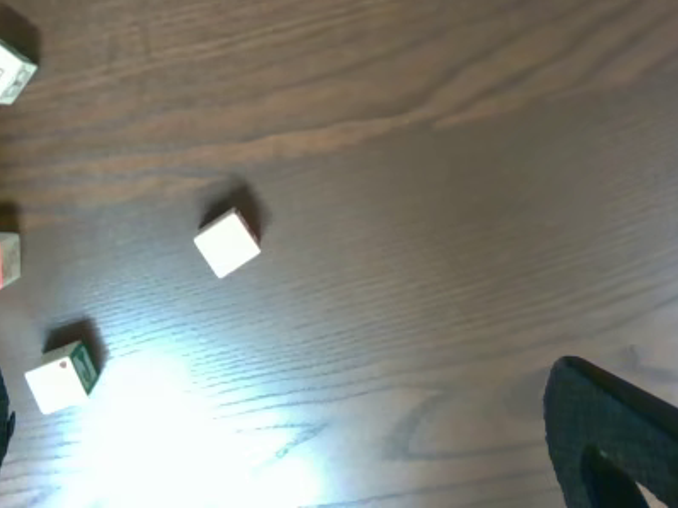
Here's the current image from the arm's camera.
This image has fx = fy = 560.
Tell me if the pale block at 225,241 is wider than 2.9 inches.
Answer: No.
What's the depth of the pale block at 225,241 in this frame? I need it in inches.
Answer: 13 inches.
